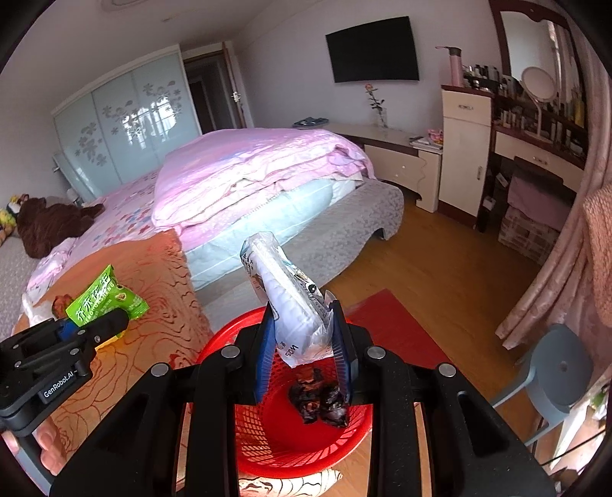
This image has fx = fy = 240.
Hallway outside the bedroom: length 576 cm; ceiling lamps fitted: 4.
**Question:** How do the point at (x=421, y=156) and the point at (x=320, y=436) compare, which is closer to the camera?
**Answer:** The point at (x=320, y=436), by the look of it.

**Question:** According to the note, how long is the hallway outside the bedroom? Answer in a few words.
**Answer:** 576 cm

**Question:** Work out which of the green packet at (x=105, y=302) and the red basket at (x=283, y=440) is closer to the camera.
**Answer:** That's the green packet.

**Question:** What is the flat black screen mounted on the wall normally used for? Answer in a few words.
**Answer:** Watching TV

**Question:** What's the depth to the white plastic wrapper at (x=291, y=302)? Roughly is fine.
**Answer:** The camera is 11 cm from the white plastic wrapper at (x=291, y=302).

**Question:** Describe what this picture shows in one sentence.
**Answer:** A black gripper holds a crumpled white wrapper above a red basket in a bedroom with a pink-covered bed, a wall-mounted screen and a dressing table.

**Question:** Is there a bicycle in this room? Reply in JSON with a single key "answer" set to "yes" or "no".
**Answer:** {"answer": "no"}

